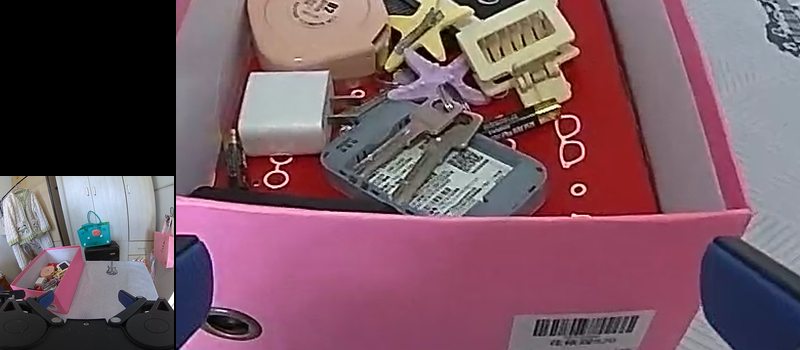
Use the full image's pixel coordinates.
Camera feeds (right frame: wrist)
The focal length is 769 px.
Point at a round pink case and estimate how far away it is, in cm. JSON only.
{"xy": [315, 23], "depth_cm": 39.5}
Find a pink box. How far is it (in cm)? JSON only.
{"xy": [427, 284], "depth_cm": 23.5}
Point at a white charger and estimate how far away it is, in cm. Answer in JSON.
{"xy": [286, 114], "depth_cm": 35.2}
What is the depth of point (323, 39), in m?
0.39
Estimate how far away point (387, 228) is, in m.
0.21
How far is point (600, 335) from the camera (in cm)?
26.1
